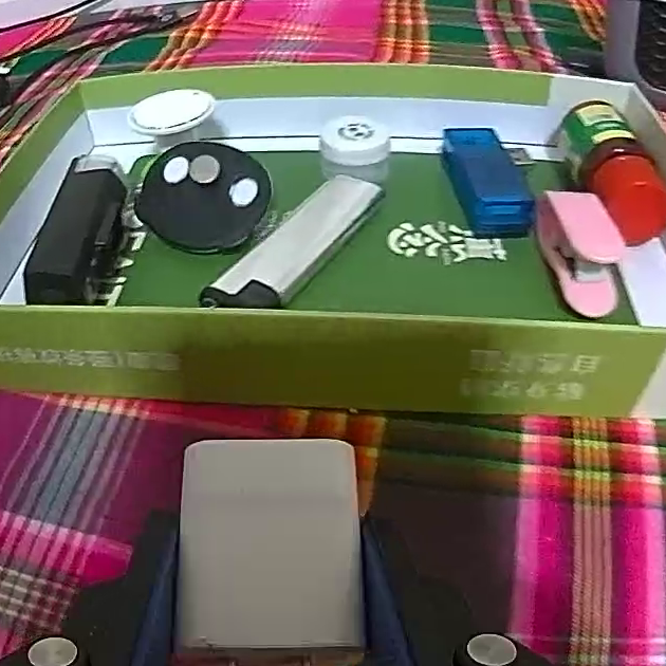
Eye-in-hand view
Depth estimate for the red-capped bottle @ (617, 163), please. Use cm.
Approximately 19.2 centimeters.
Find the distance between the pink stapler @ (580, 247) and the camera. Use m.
Approximately 0.170 meters.
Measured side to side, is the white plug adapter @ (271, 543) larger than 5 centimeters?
No.
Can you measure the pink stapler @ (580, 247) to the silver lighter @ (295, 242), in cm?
Approximately 8.8 centimeters.
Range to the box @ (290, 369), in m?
Approximately 0.161 meters.
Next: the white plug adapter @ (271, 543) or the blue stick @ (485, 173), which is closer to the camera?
The white plug adapter.
